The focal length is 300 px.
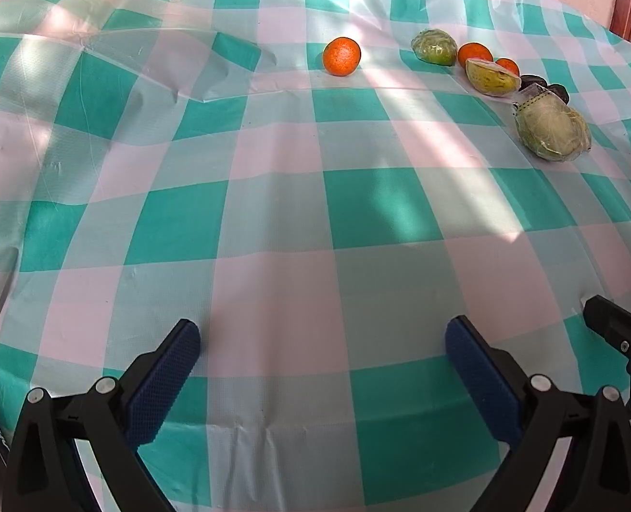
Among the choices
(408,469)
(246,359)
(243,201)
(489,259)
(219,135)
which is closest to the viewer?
(408,469)

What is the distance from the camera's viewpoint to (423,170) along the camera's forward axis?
0.553 feet

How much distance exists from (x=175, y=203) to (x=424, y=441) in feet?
0.57

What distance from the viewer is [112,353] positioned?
110 millimetres

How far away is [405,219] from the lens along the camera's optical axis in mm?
148

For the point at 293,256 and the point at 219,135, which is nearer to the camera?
the point at 293,256

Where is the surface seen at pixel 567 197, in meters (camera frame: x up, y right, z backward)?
(0.040, 0.186, -0.157)

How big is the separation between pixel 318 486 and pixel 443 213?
0.470 feet

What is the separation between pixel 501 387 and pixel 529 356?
0.196 feet

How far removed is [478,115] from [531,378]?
0.773 ft

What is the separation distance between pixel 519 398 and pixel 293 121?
0.21 metres

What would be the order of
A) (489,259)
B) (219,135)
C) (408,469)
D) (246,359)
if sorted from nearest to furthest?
(408,469)
(246,359)
(489,259)
(219,135)

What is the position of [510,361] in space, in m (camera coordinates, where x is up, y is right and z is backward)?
(-0.033, 0.059, -0.072)

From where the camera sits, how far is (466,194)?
0.16 meters

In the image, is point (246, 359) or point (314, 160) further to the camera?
point (314, 160)

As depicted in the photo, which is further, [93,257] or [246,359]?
[93,257]

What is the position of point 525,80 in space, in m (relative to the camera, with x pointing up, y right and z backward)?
(0.206, 0.251, -0.241)

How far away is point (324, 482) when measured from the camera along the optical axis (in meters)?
0.08

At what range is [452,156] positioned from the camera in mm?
177

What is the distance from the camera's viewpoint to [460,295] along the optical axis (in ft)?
0.40

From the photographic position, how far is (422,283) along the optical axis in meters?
0.13

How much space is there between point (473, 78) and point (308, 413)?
316 millimetres

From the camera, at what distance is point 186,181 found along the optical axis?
0.556 ft
